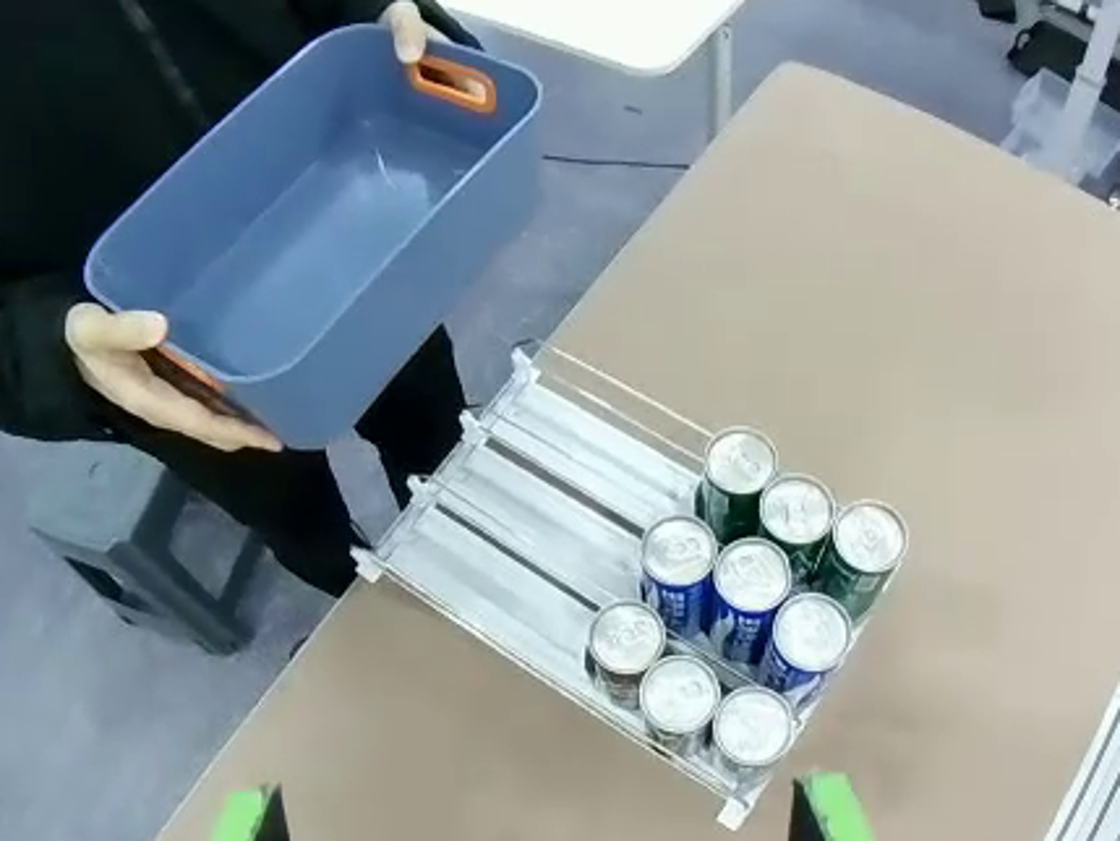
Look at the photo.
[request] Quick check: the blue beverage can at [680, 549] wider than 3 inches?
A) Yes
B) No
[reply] B
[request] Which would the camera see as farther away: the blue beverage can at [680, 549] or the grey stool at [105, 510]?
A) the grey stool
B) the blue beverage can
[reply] A
